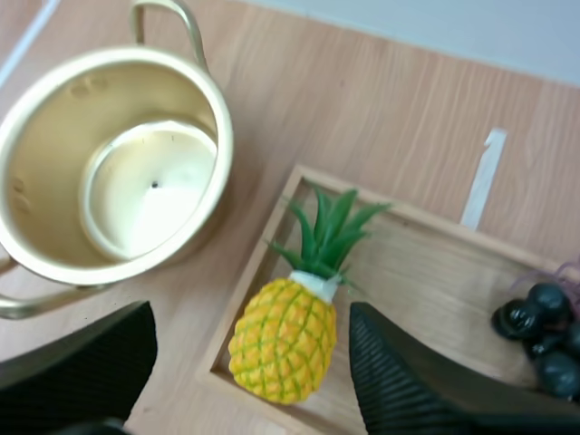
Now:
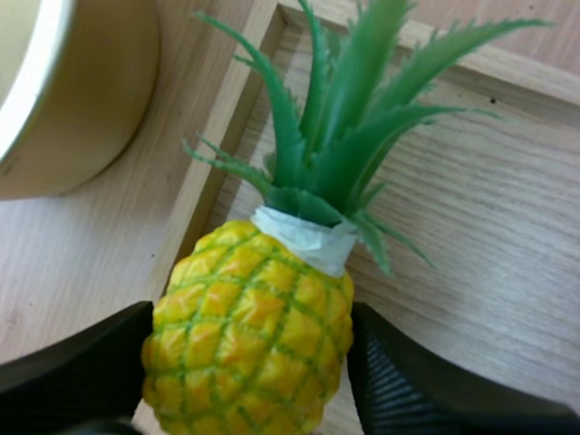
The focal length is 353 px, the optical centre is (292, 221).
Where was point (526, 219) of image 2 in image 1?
[424, 283]
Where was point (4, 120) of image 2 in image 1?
[193, 224]
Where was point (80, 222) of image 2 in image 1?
[168, 286]
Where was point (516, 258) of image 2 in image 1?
[421, 303]
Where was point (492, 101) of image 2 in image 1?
[404, 226]
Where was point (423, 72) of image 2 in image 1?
[366, 215]
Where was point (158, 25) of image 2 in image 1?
[232, 179]
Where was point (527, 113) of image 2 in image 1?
[419, 232]
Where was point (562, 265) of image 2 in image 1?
[443, 307]
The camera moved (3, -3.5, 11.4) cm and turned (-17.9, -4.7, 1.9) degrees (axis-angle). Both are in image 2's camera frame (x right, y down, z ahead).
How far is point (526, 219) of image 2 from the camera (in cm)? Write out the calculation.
In image 1: (424, 283)
Lens distortion: small
With the camera's turn undone = (424, 283) rotated by (17.9, 4.7, -1.9) degrees = (458, 167)
Disparity in x = 458 - 526 = -68 px
Pixels from centre = 458 - 292 = 166 px
Depth = (focal length · move right - pixels from centre · move ahead) / disparity = (353 · 3 - 166 · 11.4) / (-68) = (1059 - 1892.4) / (-68) = -833.4 / (-68) = 12.3 cm
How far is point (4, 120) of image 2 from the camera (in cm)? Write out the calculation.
In image 1: (193, 224)
Lens distortion: small
With the camera's turn undone = (193, 224) rotated by (17.9, 4.7, -1.9) degrees = (218, 114)
Disparity in x = 218 - 4 = 214 px
Pixels from centre = 218 - 292 = -74 px
Depth = (focal length · move right - pixels from centre · move ahead) / disparity = (353 · 3 - (-74) · 11.4) / 214 = (1059 - (-843.6)) / 214 = 1902.6 / 214 = 8.9 cm
